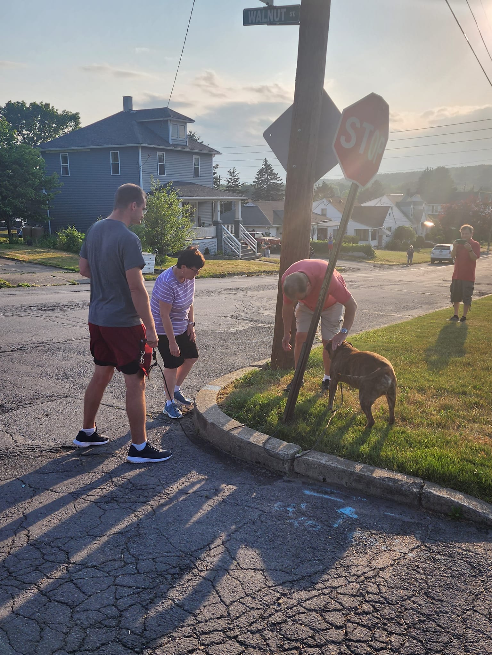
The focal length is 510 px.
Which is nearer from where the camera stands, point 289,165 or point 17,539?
point 17,539

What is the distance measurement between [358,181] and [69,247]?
957 inches

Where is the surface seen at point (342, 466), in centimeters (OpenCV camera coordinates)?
(74, 106, 391)

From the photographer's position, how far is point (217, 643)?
2.35 meters

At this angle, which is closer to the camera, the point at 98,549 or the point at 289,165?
the point at 98,549

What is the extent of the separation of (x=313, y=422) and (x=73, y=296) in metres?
10.3

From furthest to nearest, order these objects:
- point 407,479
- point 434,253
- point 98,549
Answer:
point 434,253 → point 407,479 → point 98,549

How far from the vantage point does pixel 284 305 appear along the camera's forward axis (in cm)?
516

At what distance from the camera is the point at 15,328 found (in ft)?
29.4

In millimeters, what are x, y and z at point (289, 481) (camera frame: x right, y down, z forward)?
(340, 1203, 3990)

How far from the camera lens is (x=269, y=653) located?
7.55 ft

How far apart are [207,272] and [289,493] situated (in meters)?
19.7

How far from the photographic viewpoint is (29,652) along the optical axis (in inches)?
88.7

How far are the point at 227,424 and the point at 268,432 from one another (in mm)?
386

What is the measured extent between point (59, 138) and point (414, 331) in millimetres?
32777

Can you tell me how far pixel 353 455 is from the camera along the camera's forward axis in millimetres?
4066

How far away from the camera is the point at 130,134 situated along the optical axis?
31859mm

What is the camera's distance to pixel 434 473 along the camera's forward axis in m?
3.75

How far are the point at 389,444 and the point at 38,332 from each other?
6.57 meters

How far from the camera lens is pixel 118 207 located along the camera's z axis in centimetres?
390

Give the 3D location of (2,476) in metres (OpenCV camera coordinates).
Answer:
(-1.83, 1.12, 3.86)

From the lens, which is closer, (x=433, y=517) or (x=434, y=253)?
(x=433, y=517)

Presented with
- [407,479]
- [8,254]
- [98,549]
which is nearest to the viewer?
[98,549]
